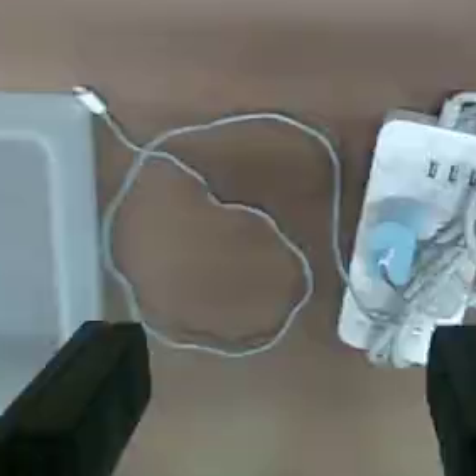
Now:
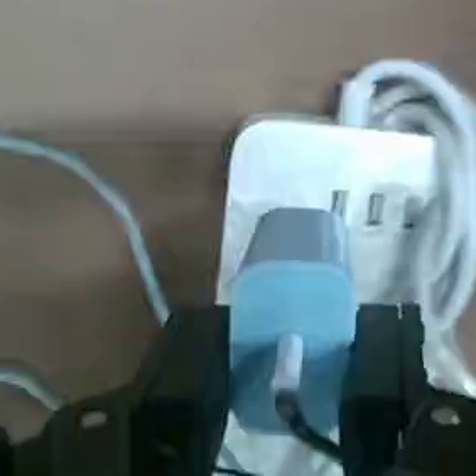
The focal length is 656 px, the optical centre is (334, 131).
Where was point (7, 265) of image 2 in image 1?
[267, 157]
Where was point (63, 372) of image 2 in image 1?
[284, 215]
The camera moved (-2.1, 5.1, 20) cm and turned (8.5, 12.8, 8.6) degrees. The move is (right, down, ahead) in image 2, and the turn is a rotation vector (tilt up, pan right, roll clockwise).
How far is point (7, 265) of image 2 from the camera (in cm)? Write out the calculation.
Same point in image 1: (267, 157)
Lens distortion: small
With the camera's turn undone = (267, 157) rotated by (-8.5, -12.8, -8.6) degrees = (123, 282)
Shift in x = 123 − 7 = 116 px
Pixels from centre = 123 − 334 = -211 px
Depth = (focal length × move right − pixels from centre × move ahead) / shift = (656 × (-2.1) − (-211) × 20) / 116 = (-1377.6 − (-4220)) / 116 = 2842.4 / 116 = 24.5 cm
